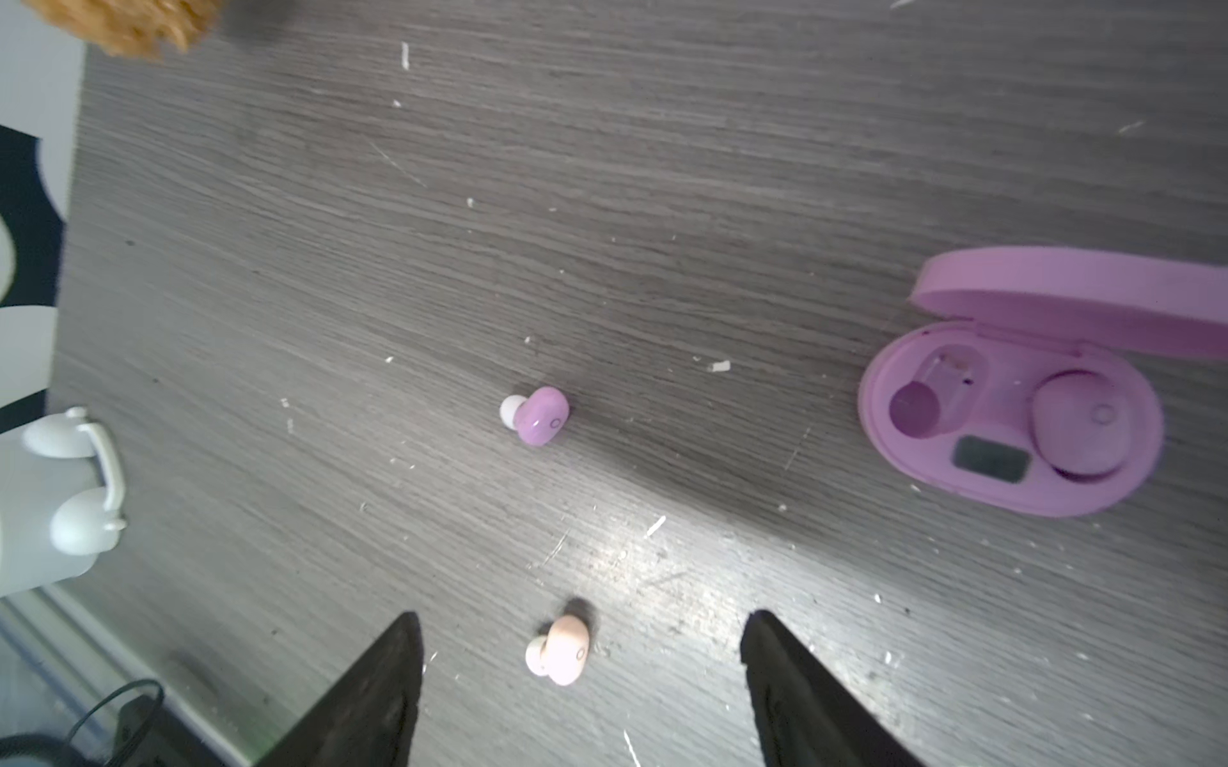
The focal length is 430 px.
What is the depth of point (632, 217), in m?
0.153
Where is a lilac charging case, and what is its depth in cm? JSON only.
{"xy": [1042, 310], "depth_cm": 8.9}
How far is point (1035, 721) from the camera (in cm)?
12.0
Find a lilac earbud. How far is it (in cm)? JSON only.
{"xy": [535, 417], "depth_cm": 15.4}
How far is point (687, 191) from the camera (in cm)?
14.7
